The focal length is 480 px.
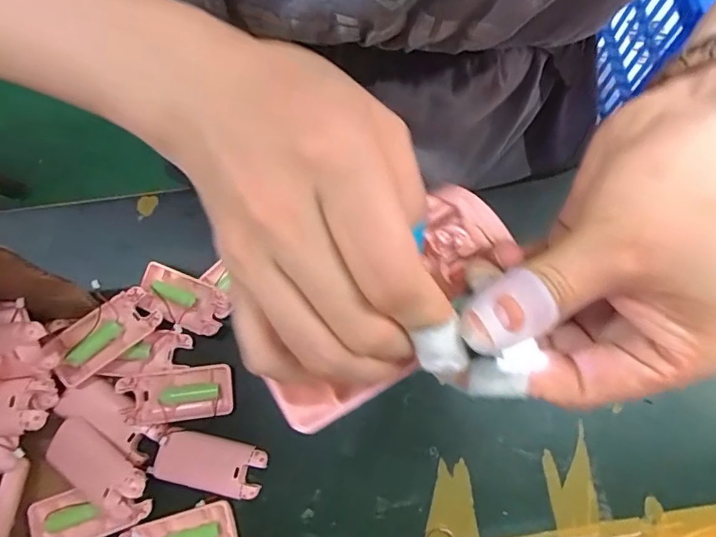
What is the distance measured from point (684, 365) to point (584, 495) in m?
0.338

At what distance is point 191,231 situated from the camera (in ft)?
1.633

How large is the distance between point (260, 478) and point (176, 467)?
7.4cm

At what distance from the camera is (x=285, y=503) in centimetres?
42.9

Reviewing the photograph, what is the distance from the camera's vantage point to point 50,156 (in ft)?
5.127

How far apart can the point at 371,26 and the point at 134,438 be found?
395mm

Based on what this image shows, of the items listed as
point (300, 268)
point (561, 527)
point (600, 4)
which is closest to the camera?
point (300, 268)

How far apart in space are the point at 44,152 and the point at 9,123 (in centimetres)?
11.3

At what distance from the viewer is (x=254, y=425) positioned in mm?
442

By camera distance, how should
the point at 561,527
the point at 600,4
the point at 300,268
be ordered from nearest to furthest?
the point at 300,268
the point at 600,4
the point at 561,527

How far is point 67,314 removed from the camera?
466 millimetres

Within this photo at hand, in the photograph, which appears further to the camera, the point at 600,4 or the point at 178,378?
the point at 178,378

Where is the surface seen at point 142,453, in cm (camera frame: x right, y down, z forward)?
(-19.1, 16.5, 44.2)

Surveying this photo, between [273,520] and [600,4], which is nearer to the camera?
[600,4]

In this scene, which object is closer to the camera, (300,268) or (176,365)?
(300,268)

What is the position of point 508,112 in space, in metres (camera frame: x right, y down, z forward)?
(0.107, -0.110, 0.334)

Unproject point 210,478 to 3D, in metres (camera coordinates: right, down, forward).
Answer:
(-0.128, 0.184, 0.431)

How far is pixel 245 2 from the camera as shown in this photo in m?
0.218

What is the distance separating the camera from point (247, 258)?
0.149 metres

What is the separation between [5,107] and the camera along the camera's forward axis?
1462mm

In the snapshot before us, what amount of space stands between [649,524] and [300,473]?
30.5 centimetres

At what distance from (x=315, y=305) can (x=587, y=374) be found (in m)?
0.091

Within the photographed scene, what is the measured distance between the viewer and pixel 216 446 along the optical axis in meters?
0.437
